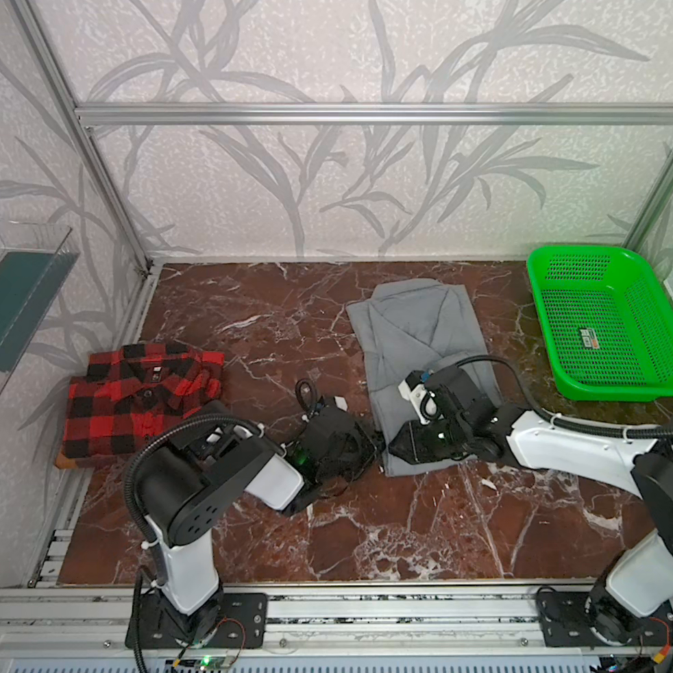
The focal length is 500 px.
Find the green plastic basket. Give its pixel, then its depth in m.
(613, 331), 1.111 m
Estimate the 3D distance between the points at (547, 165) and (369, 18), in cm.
49.1
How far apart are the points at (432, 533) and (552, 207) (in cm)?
77.5
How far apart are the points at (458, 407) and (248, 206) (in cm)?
71.3
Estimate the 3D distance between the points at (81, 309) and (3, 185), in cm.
30.3
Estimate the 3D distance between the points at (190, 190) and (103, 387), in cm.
46.9
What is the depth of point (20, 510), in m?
0.852
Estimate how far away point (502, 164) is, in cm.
108.9
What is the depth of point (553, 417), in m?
0.600
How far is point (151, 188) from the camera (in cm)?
112.7
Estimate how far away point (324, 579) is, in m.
0.798
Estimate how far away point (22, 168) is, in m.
0.858
